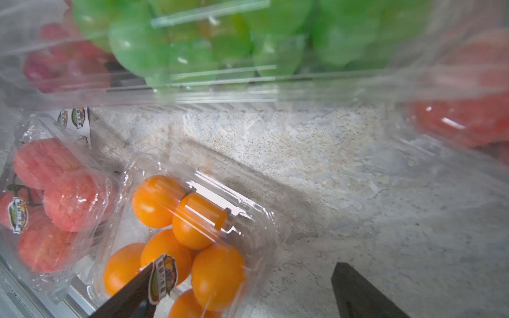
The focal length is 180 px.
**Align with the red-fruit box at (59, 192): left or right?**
Left

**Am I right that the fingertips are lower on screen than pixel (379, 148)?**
Yes

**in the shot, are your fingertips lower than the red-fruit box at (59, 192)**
Yes

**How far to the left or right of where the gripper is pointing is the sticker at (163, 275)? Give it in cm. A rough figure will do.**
4 cm to the left

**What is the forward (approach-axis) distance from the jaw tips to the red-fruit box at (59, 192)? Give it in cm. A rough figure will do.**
4 cm

